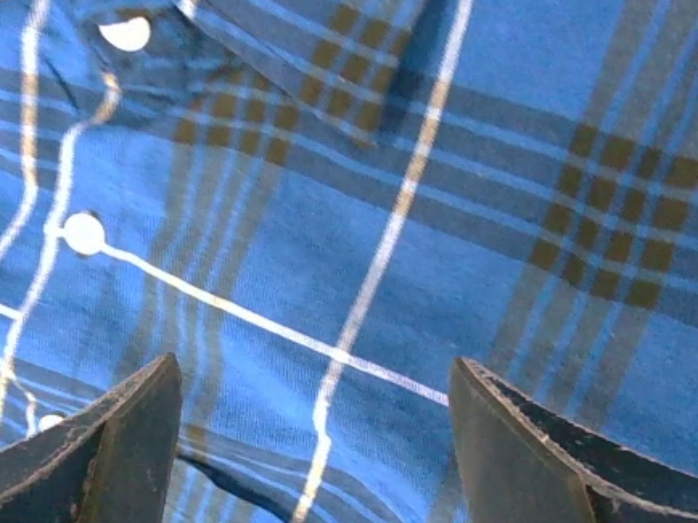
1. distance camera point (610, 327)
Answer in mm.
157 millimeters.
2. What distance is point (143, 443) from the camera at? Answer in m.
0.115 meters.
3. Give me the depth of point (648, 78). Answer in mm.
147 millimeters.
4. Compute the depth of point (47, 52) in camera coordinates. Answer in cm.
18.9 centimeters.
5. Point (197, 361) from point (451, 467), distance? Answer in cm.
8.2 centimeters.
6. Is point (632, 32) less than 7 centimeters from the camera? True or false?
False.
